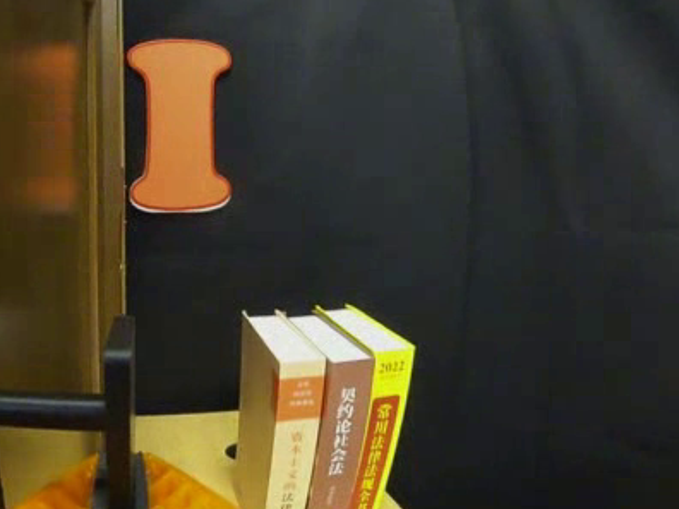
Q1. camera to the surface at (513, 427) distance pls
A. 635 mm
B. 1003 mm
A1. B.

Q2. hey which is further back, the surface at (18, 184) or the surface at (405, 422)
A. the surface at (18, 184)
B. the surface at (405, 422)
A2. B.

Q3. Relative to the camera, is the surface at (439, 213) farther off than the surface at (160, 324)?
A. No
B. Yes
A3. B.

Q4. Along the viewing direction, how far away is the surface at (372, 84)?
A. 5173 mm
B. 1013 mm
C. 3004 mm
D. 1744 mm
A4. B.

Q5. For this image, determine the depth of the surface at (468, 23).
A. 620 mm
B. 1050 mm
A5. B.

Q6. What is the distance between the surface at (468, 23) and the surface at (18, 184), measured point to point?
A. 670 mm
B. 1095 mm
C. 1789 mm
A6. B.

